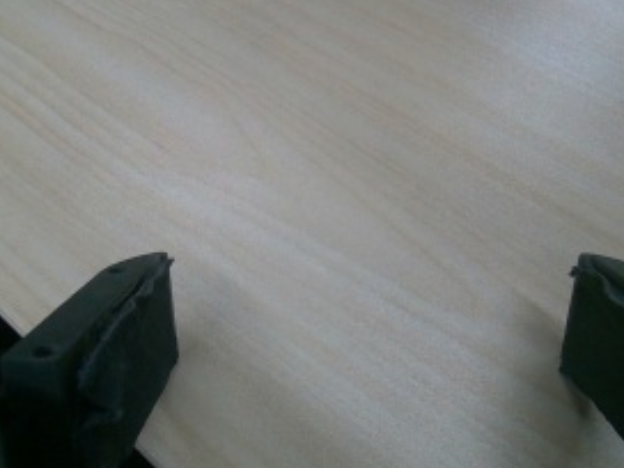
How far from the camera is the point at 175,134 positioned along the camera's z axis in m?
0.144

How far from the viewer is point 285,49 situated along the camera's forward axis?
0.521 feet

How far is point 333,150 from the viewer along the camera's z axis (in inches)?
5.53

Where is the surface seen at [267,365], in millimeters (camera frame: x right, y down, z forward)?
(-10, 31, 115)

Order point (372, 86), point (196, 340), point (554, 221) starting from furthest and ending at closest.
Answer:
point (372, 86) → point (554, 221) → point (196, 340)

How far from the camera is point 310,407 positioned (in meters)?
0.110

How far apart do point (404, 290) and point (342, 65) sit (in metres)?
0.075

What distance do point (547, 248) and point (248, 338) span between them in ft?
0.256

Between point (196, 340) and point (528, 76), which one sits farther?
point (528, 76)

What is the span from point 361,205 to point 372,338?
36 millimetres

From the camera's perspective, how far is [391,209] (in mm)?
132

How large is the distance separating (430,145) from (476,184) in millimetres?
17

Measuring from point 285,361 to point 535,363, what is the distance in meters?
0.055

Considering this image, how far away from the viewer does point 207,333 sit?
0.359 ft

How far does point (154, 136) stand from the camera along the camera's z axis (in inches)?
5.67

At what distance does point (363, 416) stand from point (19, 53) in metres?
0.152

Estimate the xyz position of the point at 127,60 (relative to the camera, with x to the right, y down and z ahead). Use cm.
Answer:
(-5.8, -5.4, 15.8)

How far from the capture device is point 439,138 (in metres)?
0.142

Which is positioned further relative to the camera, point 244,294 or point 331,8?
point 331,8

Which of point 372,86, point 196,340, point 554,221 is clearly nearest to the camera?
point 196,340

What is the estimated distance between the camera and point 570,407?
3.62 inches

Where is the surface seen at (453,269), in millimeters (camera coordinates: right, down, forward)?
(35, 9, 124)

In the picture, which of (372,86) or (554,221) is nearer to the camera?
(554,221)
